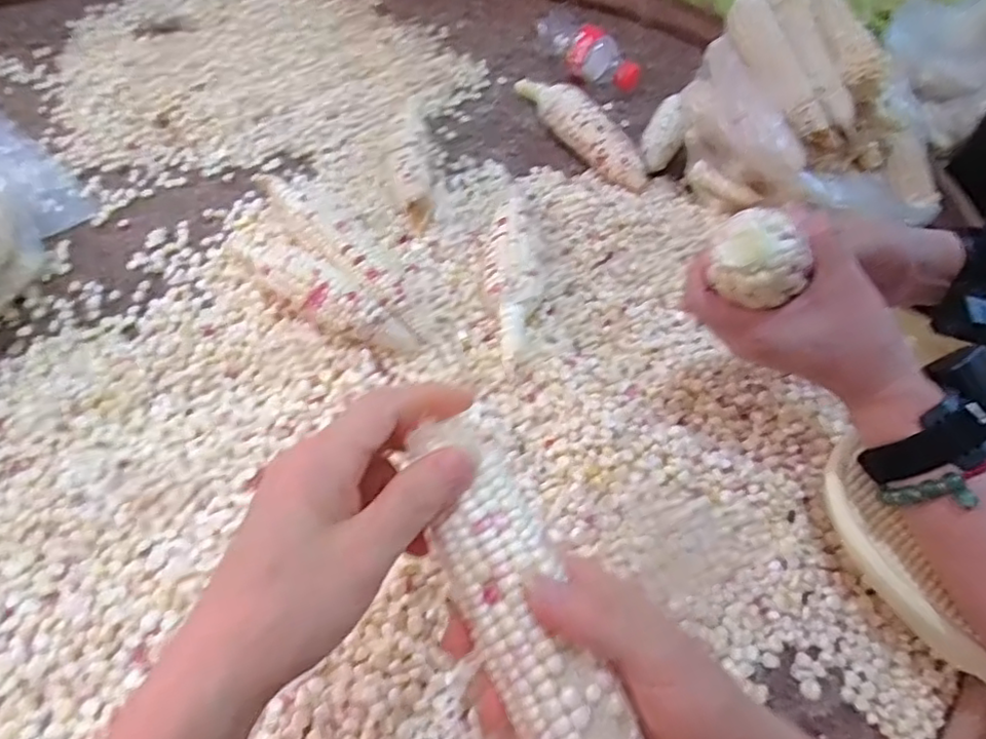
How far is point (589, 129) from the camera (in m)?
0.701
